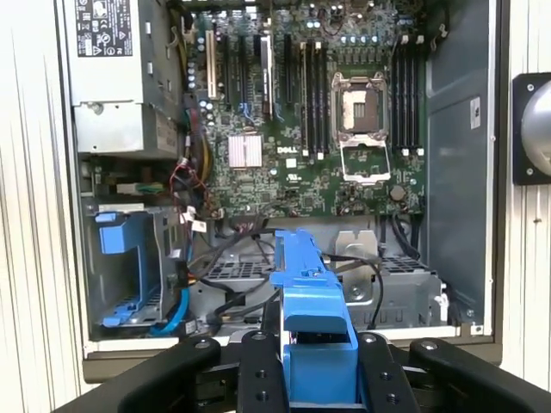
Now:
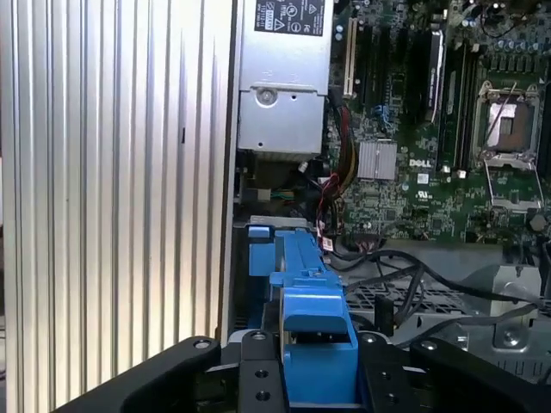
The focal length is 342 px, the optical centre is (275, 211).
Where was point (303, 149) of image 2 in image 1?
[129, 147]
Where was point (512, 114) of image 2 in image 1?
[363, 100]
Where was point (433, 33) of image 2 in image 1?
[262, 38]
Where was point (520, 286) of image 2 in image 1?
[359, 247]
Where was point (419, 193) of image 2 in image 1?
[289, 176]
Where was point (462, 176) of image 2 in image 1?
[321, 158]
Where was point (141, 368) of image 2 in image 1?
on the gripper
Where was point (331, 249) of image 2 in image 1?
[203, 230]
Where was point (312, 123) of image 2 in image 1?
[133, 126]
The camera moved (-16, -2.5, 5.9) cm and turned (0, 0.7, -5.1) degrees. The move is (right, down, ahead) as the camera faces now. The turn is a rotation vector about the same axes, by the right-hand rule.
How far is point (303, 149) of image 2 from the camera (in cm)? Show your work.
In image 1: (129, 147)
Lens distortion: small
Without the rotation = (129, 147) rotated by (0, -0.7, 5.1) degrees = (130, 134)
Disparity in x = 130 − 303 = -173 px
Pixels from centre = 130 − 275 = -145 px
Depth = (focal length × move right − pixels from centre × move ahead) ÷ disparity = (342 × (-16) − (-145) × 5.9) ÷ (-173) = (-5472 − (-855.5)) ÷ (-173) = -4616.5 ÷ (-173) = 26.7 cm
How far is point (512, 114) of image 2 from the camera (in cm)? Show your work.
In image 1: (363, 100)
Lens distortion: small
Without the rotation = (363, 100) rotated by (0, -0.7, 5.1) degrees = (368, 108)
Disparity in x = 368 − 512 = -144 px
Pixels from centre = 368 − 275 = 93 px
Depth = (focal length × move right − pixels from centre × move ahead) ÷ disparity = (342 × (-16) − 93 × 5.9) ÷ (-144) = (-5472 − 548.7) ÷ (-144) = -6020.7 ÷ (-144) = 41.8 cm
